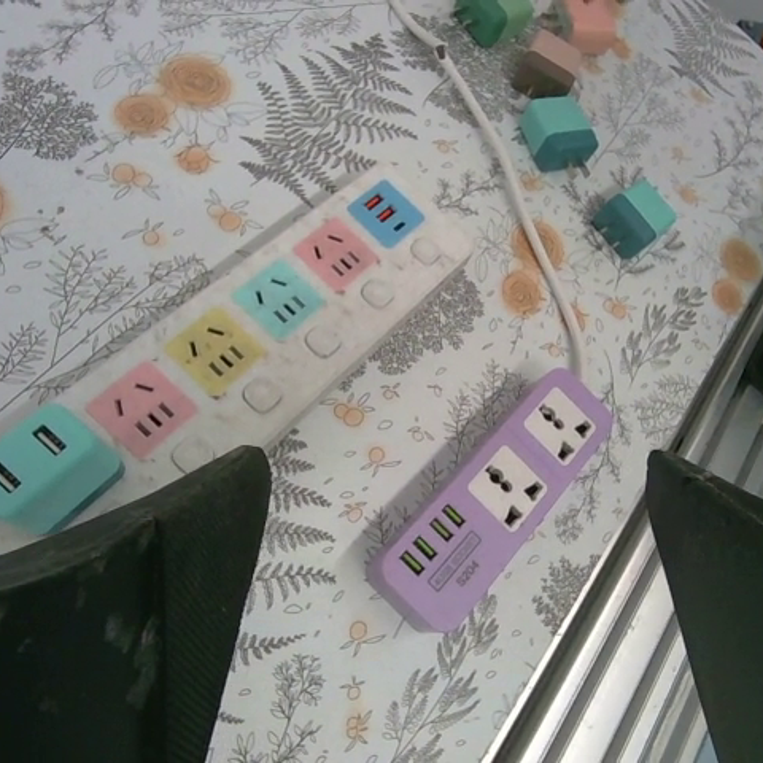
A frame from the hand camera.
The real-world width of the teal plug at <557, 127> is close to 4.6 cm.
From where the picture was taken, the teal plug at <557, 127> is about 43.0 cm away.
